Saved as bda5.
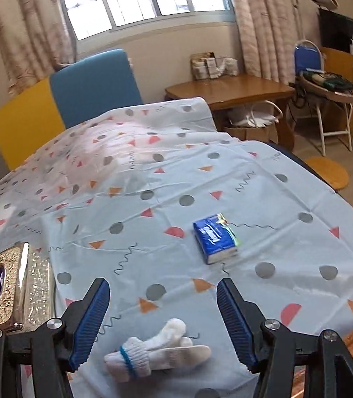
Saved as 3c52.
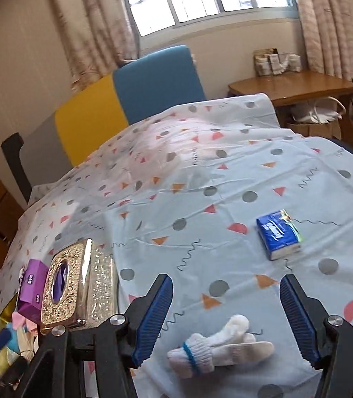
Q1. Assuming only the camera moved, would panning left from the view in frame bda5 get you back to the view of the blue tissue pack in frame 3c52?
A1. Yes

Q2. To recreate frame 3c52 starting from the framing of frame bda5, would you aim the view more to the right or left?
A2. Left

